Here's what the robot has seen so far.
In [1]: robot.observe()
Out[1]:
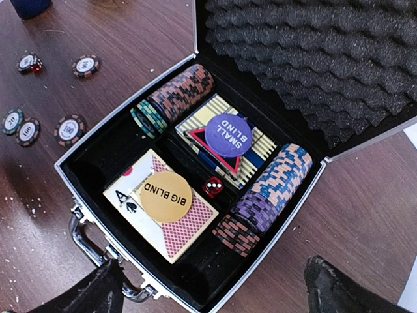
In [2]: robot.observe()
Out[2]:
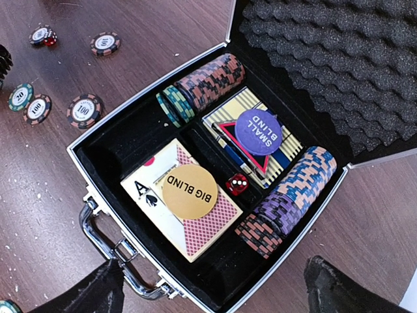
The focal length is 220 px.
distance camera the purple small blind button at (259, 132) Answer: approximately 20.1cm
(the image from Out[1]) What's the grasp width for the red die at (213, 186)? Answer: approximately 1.8cm
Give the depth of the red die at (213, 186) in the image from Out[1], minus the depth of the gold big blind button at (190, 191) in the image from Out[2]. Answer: 2.9cm
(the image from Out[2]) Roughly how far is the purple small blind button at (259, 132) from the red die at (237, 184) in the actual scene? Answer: approximately 5.3cm
